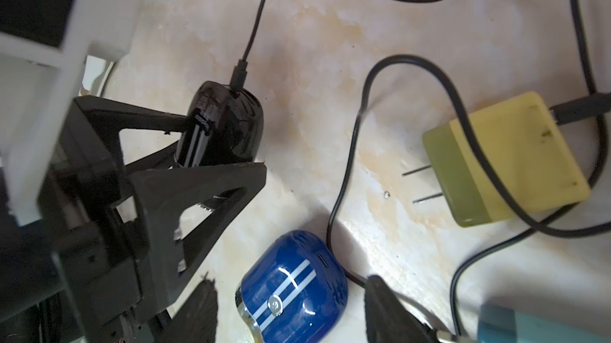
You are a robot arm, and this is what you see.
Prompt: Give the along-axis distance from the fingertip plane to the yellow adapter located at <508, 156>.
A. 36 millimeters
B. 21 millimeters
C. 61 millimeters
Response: A

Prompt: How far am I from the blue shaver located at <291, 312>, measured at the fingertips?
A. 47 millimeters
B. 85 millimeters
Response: B

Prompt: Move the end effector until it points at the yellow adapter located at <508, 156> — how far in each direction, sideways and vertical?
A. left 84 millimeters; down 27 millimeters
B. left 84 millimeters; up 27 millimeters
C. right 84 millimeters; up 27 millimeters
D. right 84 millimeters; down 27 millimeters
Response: C

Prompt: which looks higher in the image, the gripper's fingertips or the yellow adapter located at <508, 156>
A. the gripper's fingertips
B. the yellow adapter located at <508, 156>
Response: B

